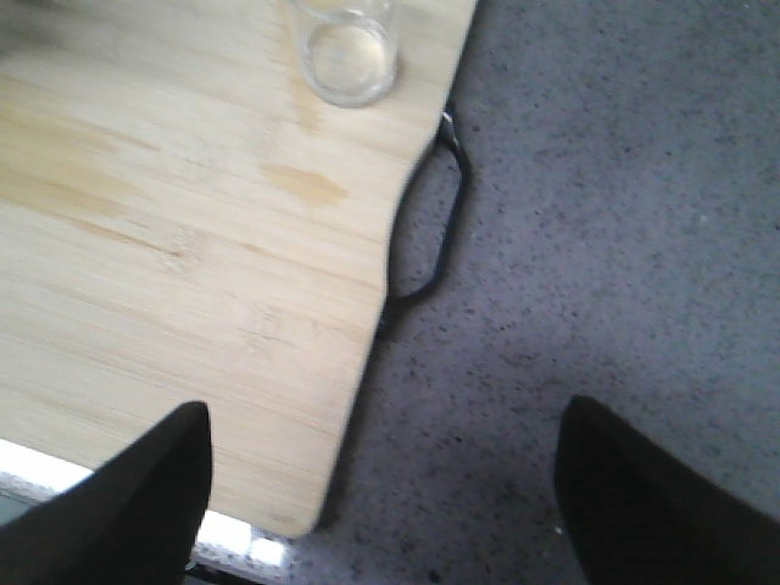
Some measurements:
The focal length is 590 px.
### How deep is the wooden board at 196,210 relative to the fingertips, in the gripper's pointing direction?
roughly 144mm

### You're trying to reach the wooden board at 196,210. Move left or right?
left

